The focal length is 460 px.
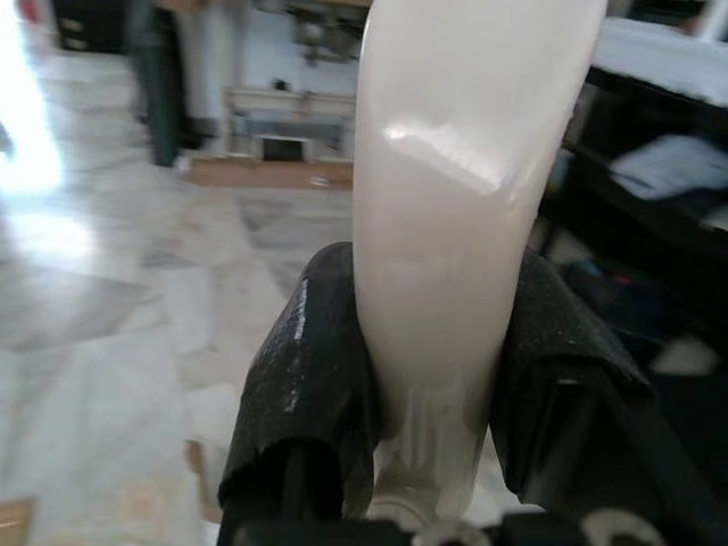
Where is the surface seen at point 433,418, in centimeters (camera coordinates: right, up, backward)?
(1.0, -2.2, -6.7)

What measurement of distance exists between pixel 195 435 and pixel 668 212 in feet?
3.68

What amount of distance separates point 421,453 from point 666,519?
1.64 inches

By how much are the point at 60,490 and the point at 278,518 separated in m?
0.96

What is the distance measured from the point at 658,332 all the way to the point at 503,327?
1.05 metres

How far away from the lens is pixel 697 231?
3.153 feet

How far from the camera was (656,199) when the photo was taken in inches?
41.91

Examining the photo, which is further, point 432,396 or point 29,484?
point 29,484

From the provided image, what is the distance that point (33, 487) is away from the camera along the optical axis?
0.81 metres

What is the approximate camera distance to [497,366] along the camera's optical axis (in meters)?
0.07

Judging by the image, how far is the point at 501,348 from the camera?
6.4cm

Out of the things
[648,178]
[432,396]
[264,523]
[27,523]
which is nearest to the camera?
[432,396]

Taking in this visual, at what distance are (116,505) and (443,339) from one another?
0.96 m

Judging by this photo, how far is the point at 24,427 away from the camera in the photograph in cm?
88.2

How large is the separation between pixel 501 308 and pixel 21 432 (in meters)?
1.10

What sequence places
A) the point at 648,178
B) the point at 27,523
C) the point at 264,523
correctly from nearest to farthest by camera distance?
the point at 264,523 < the point at 27,523 < the point at 648,178

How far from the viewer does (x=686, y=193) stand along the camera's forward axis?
104.5 centimetres

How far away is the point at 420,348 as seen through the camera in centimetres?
6.1

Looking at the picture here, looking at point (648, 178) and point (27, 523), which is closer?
point (27, 523)

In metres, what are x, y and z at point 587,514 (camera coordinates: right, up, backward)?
(0.044, -0.049, -0.091)

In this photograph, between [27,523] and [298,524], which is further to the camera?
[27,523]

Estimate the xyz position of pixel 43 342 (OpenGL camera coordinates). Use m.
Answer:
(-0.730, -0.172, -1.044)

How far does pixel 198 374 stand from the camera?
102.3 cm
